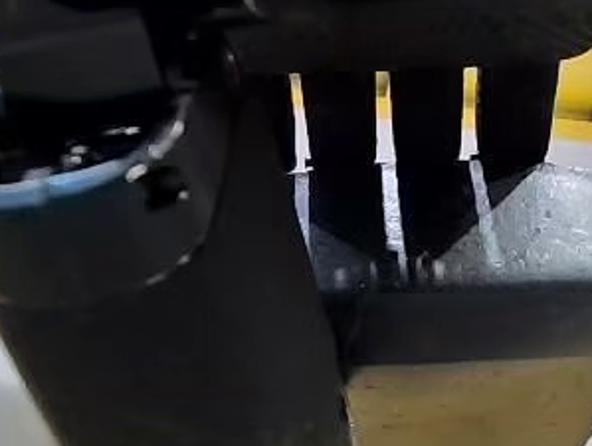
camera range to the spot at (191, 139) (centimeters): 6.5
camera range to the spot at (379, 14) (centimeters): 6.2
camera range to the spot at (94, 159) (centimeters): 6.6
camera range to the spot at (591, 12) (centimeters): 5.9
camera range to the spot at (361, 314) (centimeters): 10.5
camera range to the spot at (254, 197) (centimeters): 7.3
